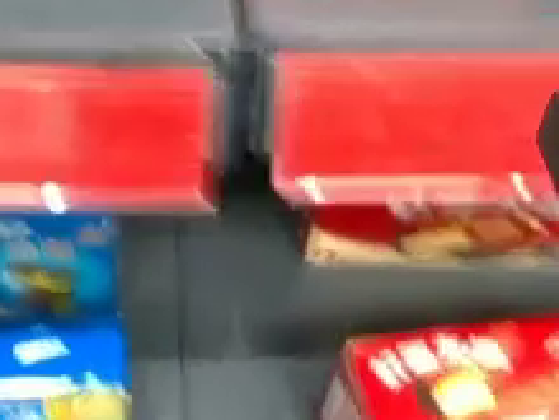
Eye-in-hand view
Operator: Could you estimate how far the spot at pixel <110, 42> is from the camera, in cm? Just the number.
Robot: 22.1
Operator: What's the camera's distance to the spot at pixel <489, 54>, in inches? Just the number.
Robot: 9.2
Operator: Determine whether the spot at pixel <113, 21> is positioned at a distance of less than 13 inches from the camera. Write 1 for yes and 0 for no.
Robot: 1
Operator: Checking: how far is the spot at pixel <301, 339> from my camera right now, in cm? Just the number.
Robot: 62.7
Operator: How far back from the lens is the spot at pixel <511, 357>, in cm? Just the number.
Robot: 52.4
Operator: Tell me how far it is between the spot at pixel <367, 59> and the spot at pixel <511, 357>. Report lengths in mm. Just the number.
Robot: 342
